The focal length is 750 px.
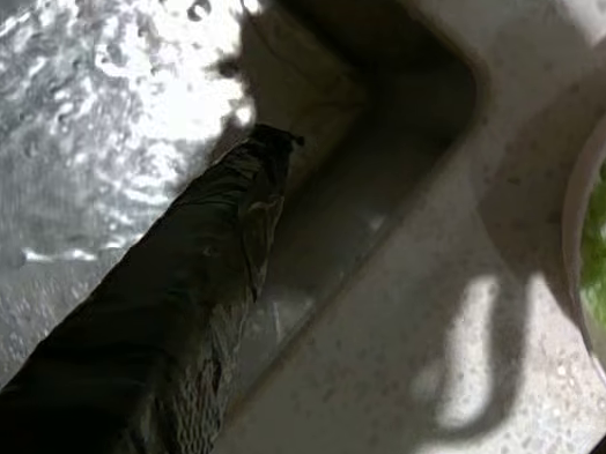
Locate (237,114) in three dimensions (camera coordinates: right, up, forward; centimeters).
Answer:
(-3.3, 6.1, 42.5)

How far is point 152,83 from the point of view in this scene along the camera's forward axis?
424mm

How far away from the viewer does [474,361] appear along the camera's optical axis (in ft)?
0.768

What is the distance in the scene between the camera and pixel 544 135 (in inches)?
8.69

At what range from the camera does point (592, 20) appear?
0.216 meters

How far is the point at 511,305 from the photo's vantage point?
23.1 cm

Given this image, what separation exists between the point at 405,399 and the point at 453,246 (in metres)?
0.051

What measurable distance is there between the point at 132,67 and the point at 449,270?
0.254 meters

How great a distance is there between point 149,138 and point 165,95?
0.082 ft

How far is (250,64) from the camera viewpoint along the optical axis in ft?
1.370

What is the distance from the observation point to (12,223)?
447 mm

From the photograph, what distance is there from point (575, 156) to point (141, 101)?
26.8 centimetres

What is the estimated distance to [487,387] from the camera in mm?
236

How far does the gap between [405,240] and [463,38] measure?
6.2cm

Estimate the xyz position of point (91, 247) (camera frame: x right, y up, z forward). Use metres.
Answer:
(-0.112, -0.012, 0.447)

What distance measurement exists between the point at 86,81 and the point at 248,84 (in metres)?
0.083

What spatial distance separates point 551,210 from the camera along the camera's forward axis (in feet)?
0.740

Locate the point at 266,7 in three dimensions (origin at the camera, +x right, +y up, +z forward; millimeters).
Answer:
(-17, 116, 410)
